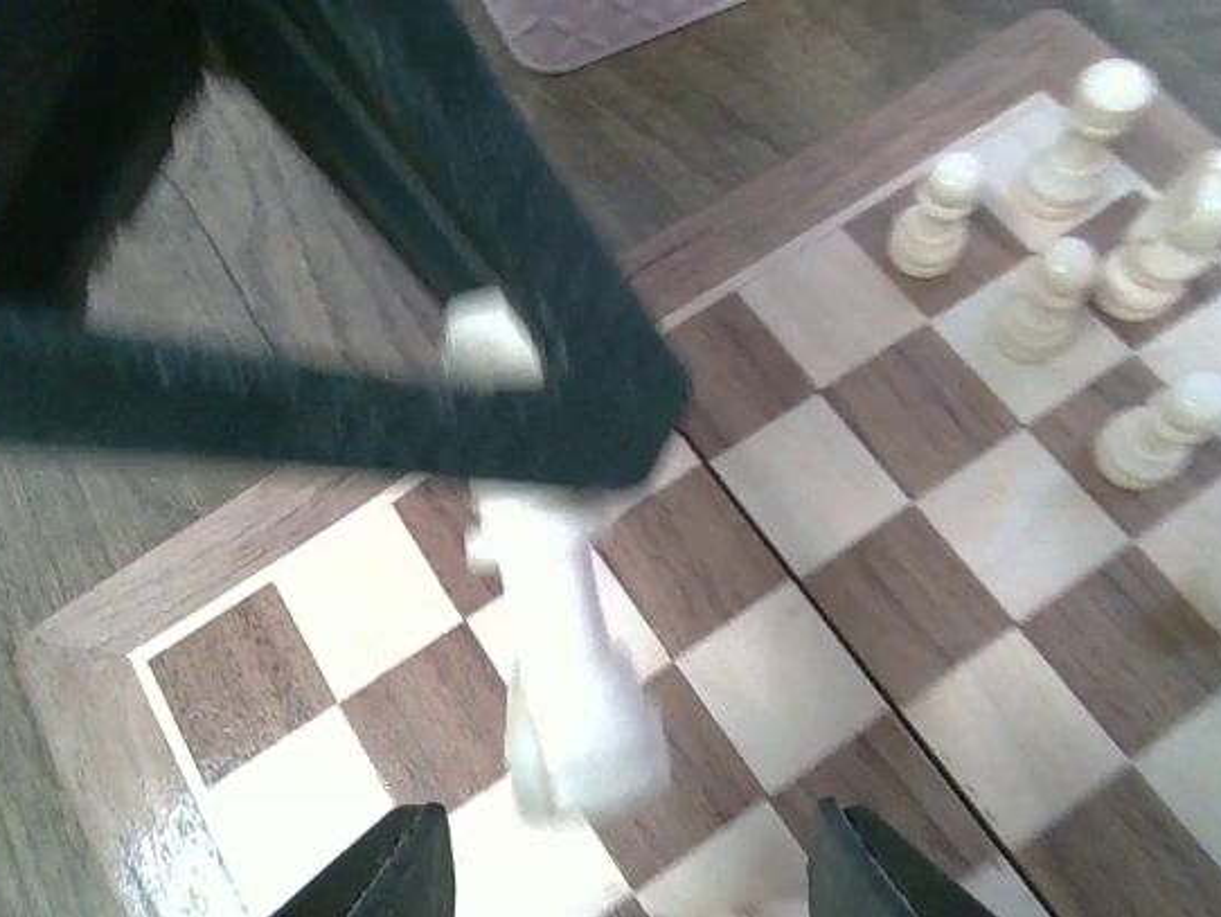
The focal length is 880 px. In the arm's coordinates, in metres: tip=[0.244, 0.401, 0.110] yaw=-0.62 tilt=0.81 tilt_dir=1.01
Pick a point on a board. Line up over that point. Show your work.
Board: at (886, 598)
Spot straight below the gripper: (651, 867)
Offset right in the image ≈ 0.046 m
Offset up in the image ≈ 0.050 m
Image right, in the arm's axes = (cos(yaw), sin(yaw)) = (cos(-0.62), sin(-0.62)) = (0.814, -0.581)
Image up, in the arm's axes = (-sin(yaw), cos(yaw)) = (0.581, 0.814)
Move = offset right × image right + offset up × image up = 0.046 × (0.814, -0.581) + 0.050 × (0.581, 0.814) = (0.066, 0.014) m
New position = tip + move = (0.244, 0.401) + (0.066, 0.014) = (0.310, 0.415) m
Length of the move = √(0.066² + 0.014²) = 0.067 m
Lined up before moving (within 0.02 m)? 0.067 ≥ 0.02, so no
